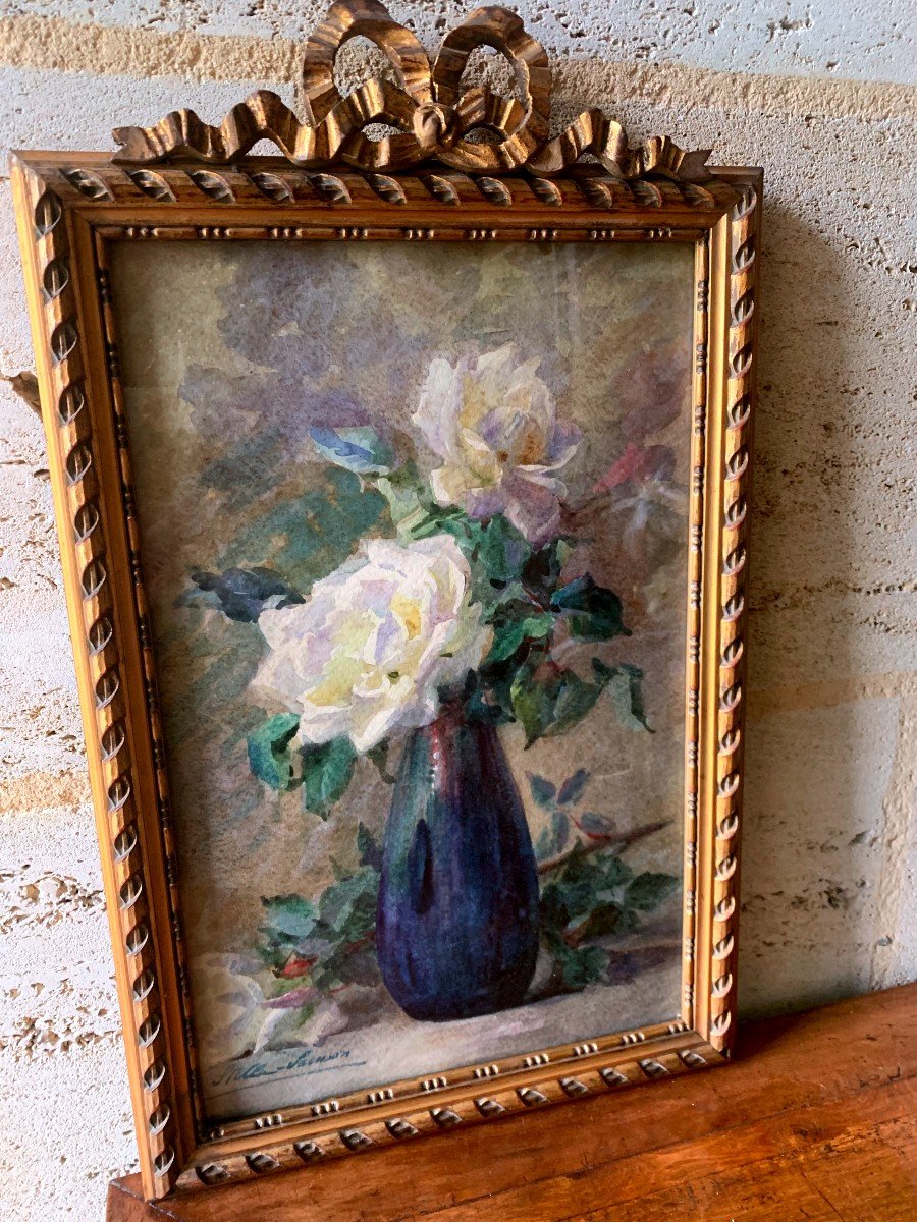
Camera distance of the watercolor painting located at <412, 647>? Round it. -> 23 in
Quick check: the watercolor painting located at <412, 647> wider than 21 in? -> nope
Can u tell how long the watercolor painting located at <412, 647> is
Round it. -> 15 in
